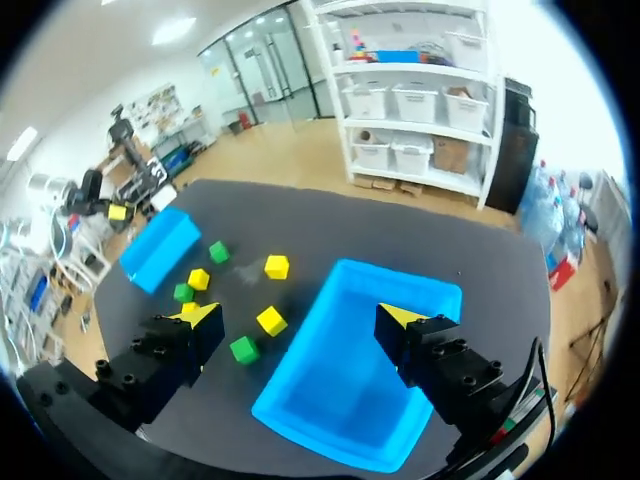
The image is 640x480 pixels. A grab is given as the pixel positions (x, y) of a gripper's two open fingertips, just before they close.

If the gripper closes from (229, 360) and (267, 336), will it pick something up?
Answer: Yes

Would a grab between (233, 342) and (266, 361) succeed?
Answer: Yes

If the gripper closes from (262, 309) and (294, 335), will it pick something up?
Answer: Yes

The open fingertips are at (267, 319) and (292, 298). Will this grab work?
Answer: No

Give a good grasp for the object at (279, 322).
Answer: [[262, 334], [288, 313]]

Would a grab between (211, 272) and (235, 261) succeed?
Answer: No

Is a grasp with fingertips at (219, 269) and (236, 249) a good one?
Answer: No

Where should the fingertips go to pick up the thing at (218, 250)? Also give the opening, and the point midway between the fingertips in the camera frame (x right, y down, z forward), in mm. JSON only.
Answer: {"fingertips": [[211, 260], [231, 249]], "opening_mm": 54, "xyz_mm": [-189, 47, 438]}

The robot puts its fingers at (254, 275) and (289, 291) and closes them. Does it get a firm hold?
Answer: No

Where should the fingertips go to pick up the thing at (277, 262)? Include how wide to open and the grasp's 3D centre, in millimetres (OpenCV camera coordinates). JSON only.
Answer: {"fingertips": [[278, 289], [282, 252]], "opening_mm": 78, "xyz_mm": [-48, 65, 371]}

